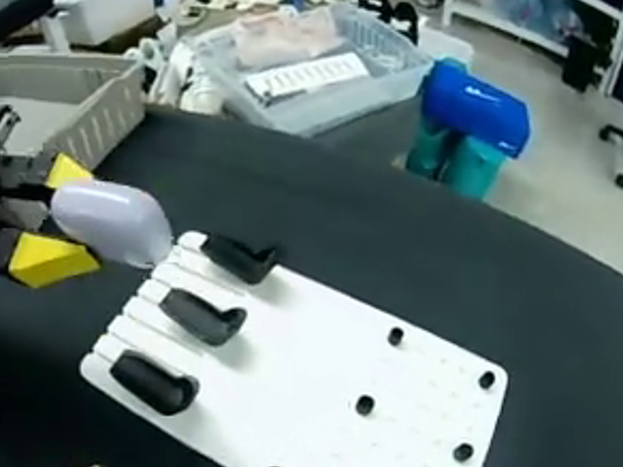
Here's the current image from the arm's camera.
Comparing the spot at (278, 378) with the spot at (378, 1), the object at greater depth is the spot at (378, 1).
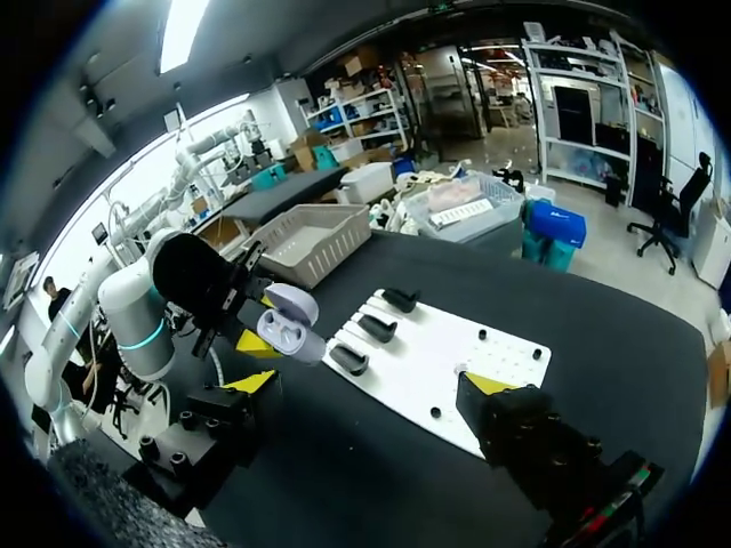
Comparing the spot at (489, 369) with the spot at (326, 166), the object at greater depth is the spot at (326, 166).
